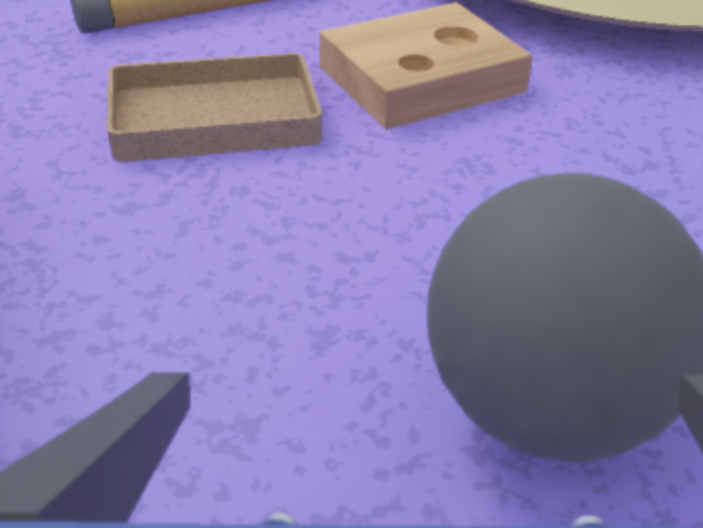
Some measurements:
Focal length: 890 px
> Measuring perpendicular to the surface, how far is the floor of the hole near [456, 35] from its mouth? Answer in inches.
Approx. 0.2 inches.
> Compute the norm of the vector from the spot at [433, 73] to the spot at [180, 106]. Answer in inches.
Approx. 3.8 inches.
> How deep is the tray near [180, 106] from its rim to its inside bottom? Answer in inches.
Approx. 0.4 inches.
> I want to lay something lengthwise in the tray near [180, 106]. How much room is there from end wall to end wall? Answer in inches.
Approx. 2.8 inches.
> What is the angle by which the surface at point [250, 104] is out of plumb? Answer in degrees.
Approx. 90 degrees.
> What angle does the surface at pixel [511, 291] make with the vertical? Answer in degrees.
Approx. 40 degrees.
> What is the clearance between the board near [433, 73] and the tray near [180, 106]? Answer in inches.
Approx. 0.4 inches.
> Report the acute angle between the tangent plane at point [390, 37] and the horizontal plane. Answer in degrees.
Approx. 0 degrees.
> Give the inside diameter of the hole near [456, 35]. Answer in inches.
Approx. 0.7 inches.
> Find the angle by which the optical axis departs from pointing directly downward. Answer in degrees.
Approx. 50 degrees.
